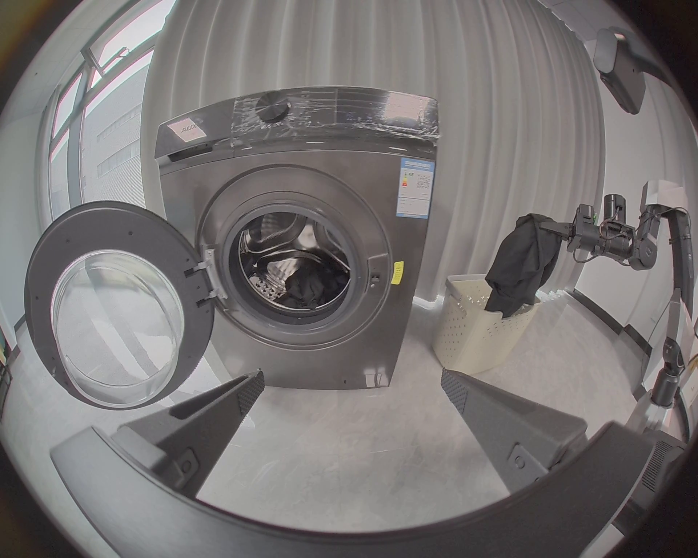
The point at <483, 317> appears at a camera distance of 50.2 cm.
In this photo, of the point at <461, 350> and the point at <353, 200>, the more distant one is the point at <461, 350>.
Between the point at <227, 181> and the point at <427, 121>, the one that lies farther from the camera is the point at <227, 181>.
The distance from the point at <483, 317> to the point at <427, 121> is 54.3 cm.
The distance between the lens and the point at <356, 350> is 51.5 cm.
